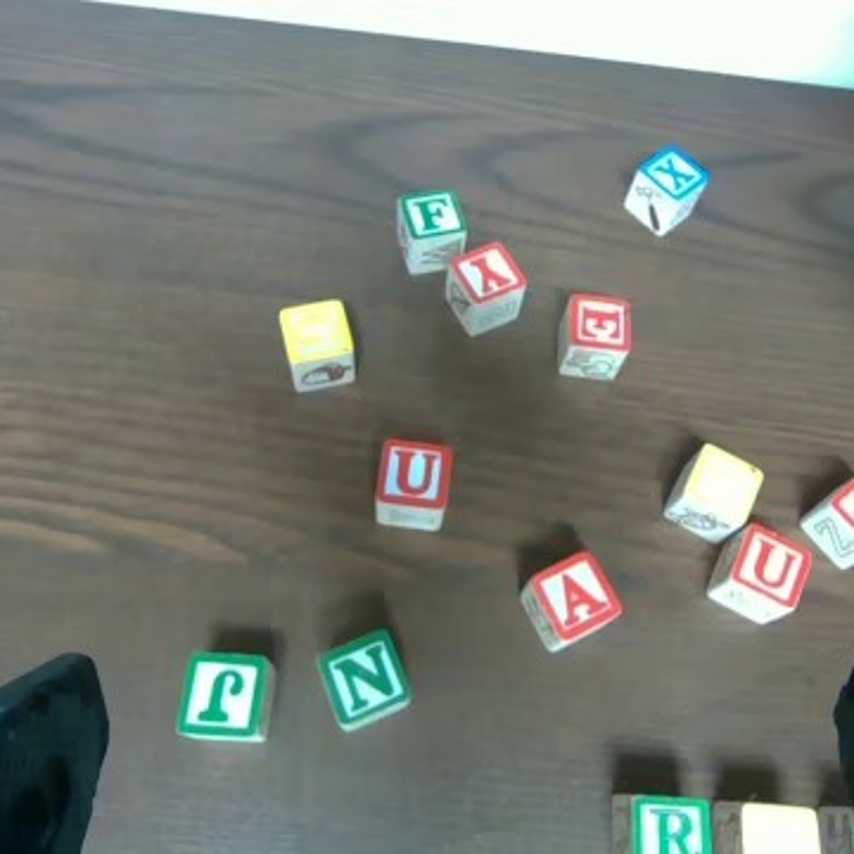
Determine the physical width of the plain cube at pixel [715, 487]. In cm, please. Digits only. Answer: 3
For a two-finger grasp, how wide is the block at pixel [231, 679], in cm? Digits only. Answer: 3
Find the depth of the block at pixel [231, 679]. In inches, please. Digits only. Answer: 12
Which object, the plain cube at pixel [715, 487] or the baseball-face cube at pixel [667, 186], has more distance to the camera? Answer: baseball-face cube
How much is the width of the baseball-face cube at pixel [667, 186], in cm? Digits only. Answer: 4
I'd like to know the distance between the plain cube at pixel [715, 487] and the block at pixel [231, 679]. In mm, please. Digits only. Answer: 219
